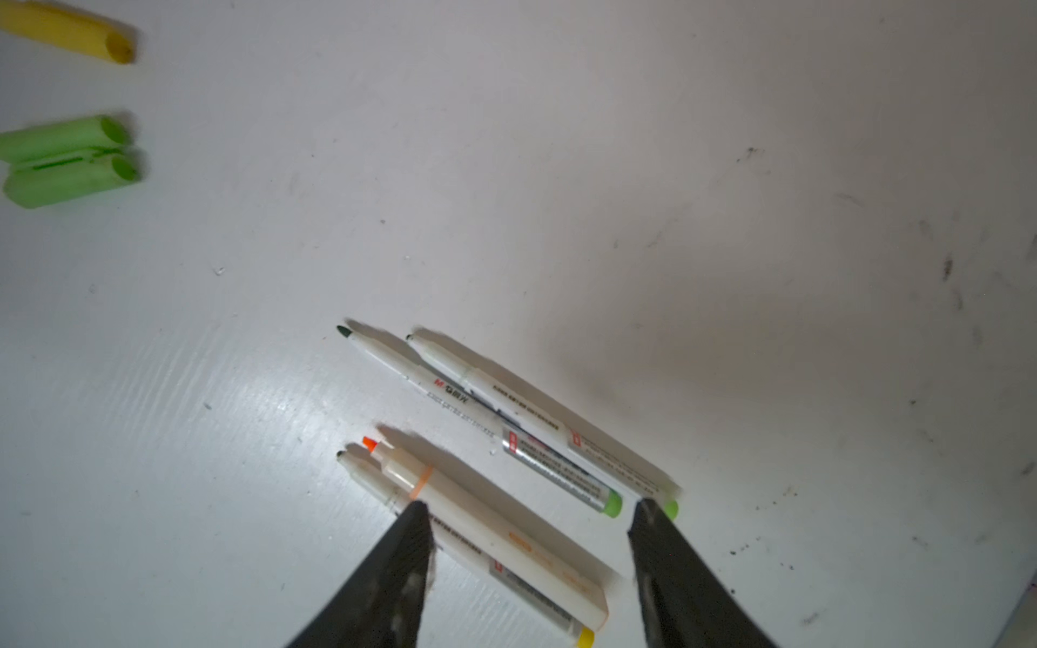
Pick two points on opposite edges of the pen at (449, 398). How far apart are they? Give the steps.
Physical size ≈ 13.8 cm
Edge pixels: (339, 325), (619, 510)
Size in the image = √((619 - 339)² + (510 - 325)²) = 336 px
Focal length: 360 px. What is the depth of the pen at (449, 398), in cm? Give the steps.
Distance = focal length · physical size / size in the image = 360 · 13.8 / 336 = 14.8 cm
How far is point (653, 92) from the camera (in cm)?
15.0
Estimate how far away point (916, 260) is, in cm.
15.5
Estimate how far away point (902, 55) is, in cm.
15.1
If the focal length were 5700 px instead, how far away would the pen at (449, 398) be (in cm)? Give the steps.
Distance = focal length · physical size / size in the image = 5700 · 13.8 / 336 = 234.1 cm
